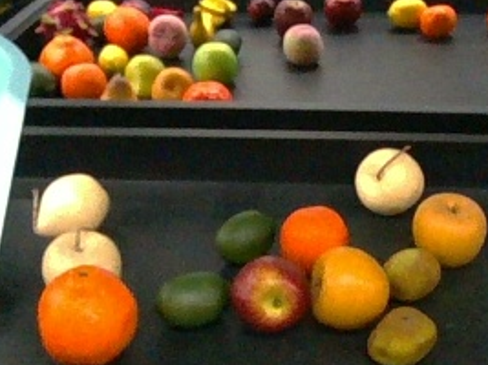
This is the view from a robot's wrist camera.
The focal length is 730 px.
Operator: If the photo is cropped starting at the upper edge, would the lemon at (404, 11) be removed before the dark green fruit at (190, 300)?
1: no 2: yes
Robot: 2
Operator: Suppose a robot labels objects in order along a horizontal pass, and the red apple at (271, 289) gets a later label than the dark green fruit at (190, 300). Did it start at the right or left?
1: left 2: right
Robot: 1
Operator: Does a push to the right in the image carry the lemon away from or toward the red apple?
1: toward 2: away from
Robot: 2
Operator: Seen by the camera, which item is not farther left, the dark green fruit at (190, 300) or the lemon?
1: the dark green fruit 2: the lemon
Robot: 2
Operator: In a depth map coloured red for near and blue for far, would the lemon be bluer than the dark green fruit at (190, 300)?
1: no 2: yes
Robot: 2
